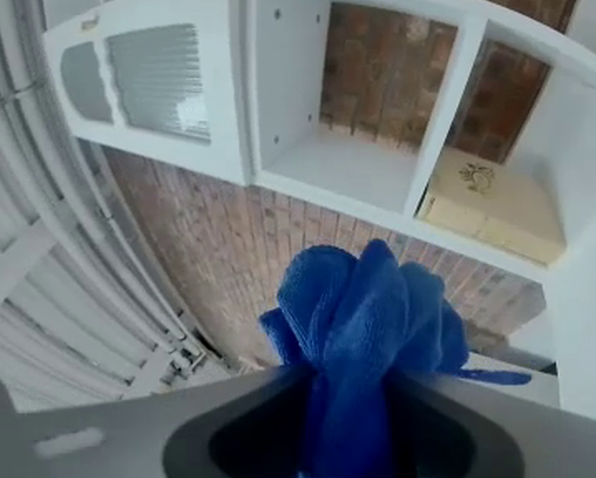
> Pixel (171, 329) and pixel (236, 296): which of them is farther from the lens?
Pixel (171, 329)
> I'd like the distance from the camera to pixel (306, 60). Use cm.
About 38.6 centimetres
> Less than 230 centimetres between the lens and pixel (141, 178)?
Yes
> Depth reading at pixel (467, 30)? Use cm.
About 16.6 centimetres
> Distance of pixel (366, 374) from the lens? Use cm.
About 9.1 centimetres
